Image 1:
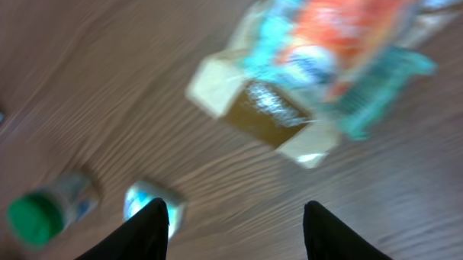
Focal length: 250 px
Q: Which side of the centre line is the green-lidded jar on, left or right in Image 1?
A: left
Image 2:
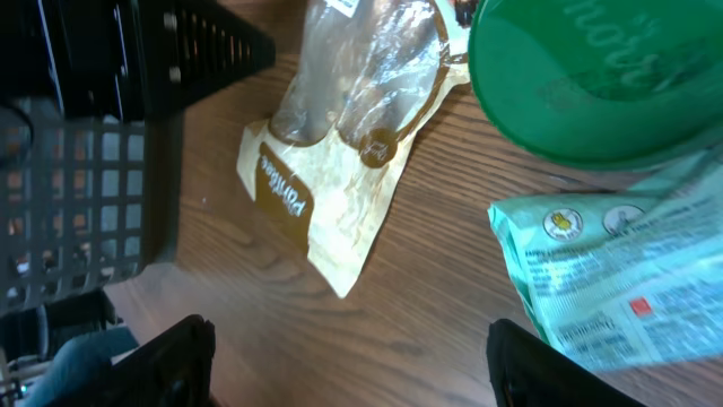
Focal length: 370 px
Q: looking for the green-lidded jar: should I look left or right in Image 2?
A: right
